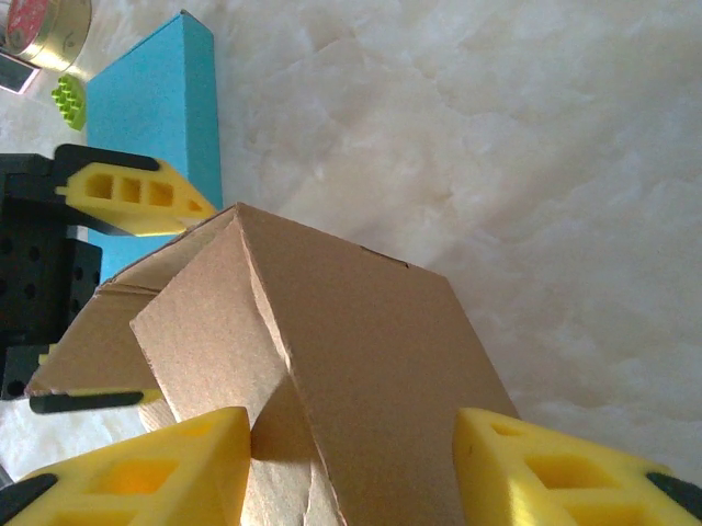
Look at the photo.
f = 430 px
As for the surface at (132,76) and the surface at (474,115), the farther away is the surface at (132,76).
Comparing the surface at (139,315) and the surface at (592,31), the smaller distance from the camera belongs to the surface at (139,315).
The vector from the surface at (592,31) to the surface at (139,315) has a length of 0.228 m.
